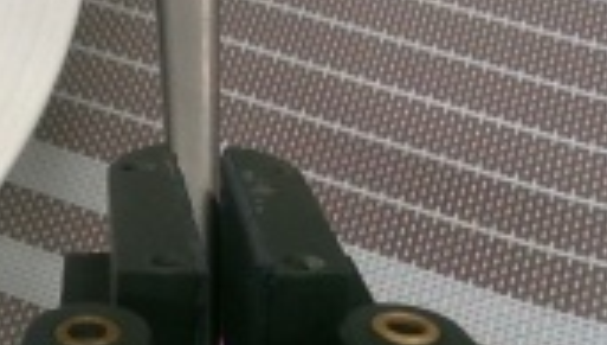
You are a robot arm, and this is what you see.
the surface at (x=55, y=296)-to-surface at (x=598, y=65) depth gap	1.6 inches
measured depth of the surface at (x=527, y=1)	7.6 inches
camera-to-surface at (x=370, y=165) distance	6.7 inches
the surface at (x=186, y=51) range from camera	4.5 inches
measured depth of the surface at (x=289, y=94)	6.9 inches
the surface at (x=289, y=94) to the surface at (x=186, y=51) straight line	2.4 inches
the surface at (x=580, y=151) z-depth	7.0 inches
